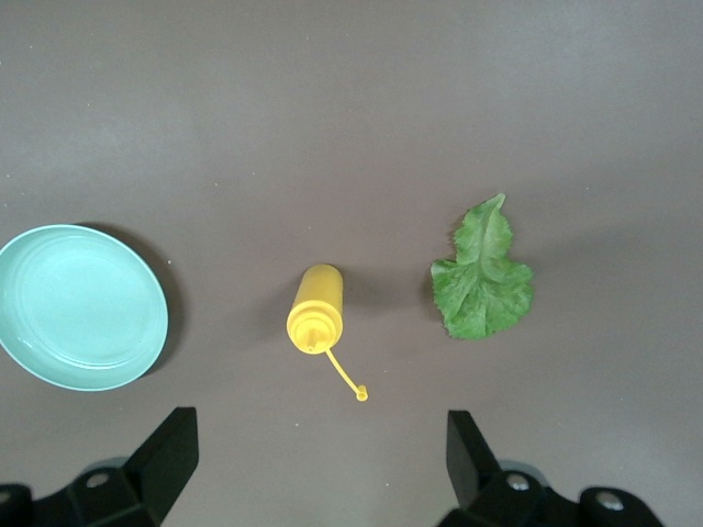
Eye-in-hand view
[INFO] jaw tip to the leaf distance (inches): 14
